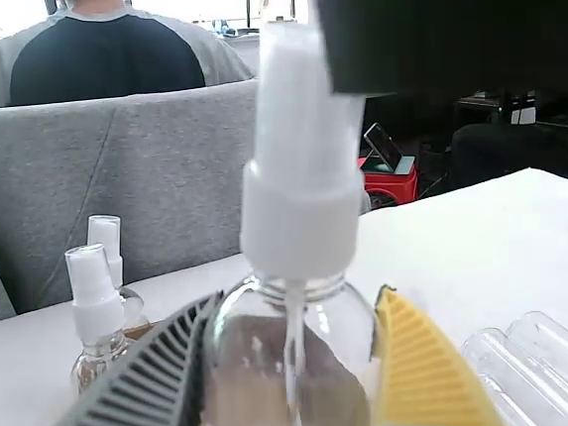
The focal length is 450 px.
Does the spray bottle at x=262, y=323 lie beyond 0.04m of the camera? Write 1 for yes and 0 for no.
1

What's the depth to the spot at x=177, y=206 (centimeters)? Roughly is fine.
approximately 53cm

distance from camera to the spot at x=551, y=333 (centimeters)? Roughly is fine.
approximately 36cm

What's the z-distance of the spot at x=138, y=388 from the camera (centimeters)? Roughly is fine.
approximately 9cm

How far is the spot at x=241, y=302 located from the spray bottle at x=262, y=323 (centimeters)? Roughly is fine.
approximately 1cm

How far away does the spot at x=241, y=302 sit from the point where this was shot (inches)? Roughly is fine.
approximately 4in

